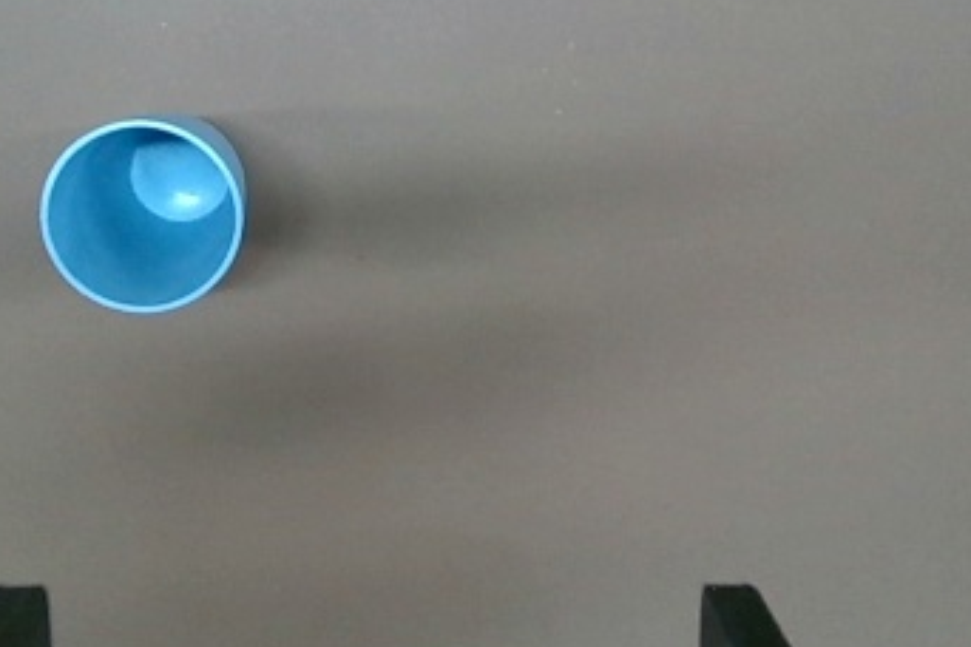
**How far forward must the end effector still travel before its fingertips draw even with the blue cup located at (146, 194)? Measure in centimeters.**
36.3 cm

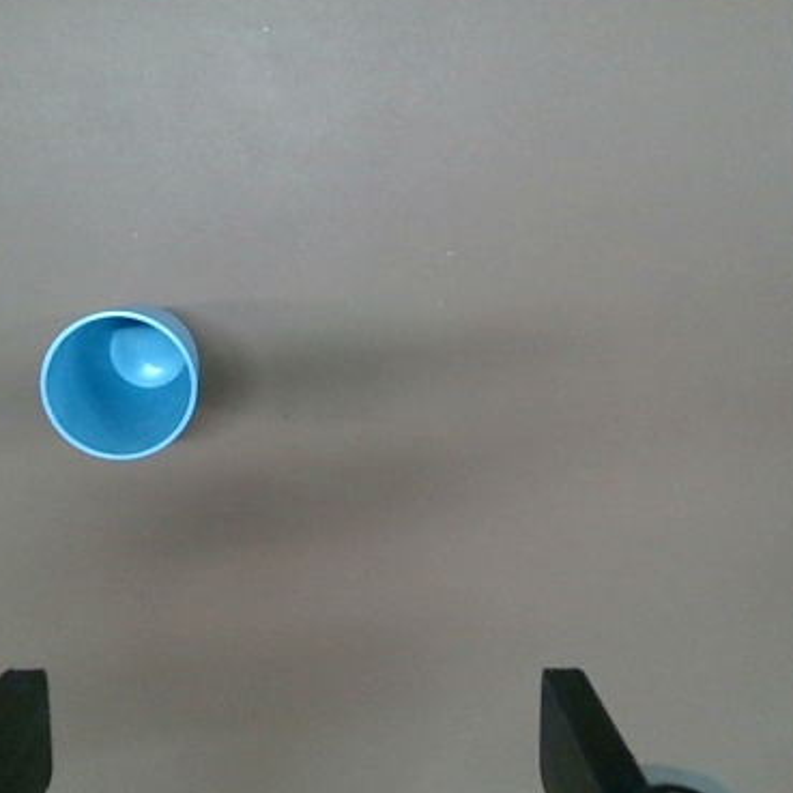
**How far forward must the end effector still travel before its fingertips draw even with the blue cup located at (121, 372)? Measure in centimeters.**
35.5 cm

